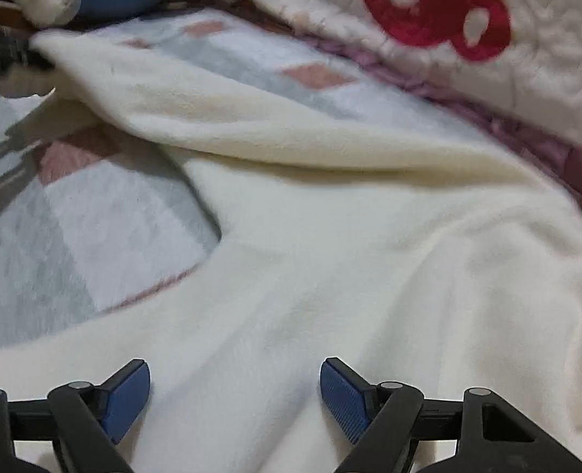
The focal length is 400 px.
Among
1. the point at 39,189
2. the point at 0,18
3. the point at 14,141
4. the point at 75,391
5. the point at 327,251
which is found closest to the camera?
the point at 75,391

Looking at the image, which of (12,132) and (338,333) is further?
(12,132)

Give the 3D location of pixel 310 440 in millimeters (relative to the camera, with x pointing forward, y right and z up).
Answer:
(127, 9, -71)

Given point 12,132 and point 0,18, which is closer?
point 12,132

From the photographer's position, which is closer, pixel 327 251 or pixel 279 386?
pixel 279 386

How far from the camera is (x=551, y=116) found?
0.307 meters

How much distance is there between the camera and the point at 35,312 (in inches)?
7.02

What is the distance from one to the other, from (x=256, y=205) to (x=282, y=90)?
0.662 feet

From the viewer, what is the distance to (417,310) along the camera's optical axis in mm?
173

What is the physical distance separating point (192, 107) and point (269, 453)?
0.222m

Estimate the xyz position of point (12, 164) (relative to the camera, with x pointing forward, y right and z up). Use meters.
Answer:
(0.274, -0.231, 0.067)

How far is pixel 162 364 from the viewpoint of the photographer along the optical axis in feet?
0.522

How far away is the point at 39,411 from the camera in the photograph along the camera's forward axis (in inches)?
2.90

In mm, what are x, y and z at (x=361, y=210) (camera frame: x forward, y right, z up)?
(217, 39, 14)

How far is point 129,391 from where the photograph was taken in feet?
0.351

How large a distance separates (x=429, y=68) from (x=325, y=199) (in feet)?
0.921

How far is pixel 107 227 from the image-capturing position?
0.227 m

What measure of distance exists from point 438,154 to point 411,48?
0.231 metres

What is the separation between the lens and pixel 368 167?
23.6 cm

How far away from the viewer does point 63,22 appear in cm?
51.1

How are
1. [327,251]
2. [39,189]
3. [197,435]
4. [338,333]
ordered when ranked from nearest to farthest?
1. [197,435]
2. [338,333]
3. [327,251]
4. [39,189]

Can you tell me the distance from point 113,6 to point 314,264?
0.649 meters

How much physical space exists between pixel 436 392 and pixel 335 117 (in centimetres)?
26.7
